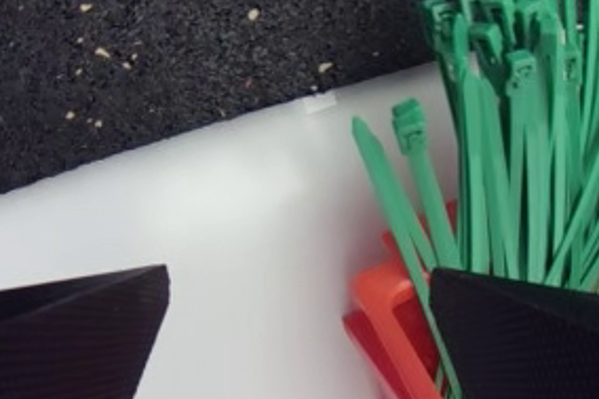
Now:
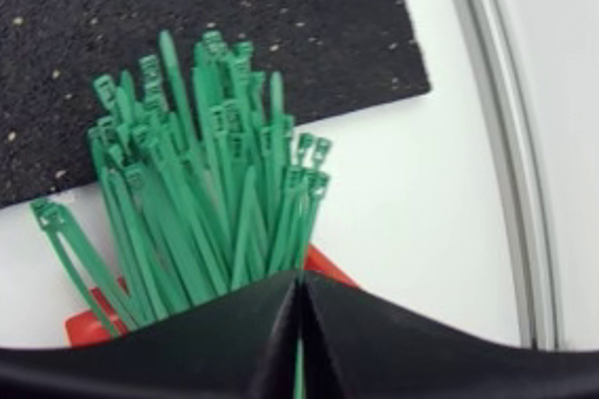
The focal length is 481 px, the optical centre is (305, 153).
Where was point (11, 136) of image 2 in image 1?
[252, 14]
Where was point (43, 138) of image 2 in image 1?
[299, 17]
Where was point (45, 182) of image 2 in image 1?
[303, 79]
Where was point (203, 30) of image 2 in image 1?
out of view
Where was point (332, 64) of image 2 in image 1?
out of view
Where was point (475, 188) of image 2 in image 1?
out of view
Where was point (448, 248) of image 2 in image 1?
out of view
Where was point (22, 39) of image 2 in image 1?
out of view
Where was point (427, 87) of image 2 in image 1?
out of view
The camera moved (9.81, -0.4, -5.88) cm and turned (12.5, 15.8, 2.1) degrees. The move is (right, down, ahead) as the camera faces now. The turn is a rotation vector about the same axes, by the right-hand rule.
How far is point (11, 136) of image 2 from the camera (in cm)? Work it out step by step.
In image 1: (252, 14)
Lens distortion: too large to triangulate
Estimated depth: about 24.7 cm
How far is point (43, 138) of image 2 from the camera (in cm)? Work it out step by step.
In image 1: (299, 17)
Lens distortion: too large to triangulate
Estimated depth: about 25.7 cm
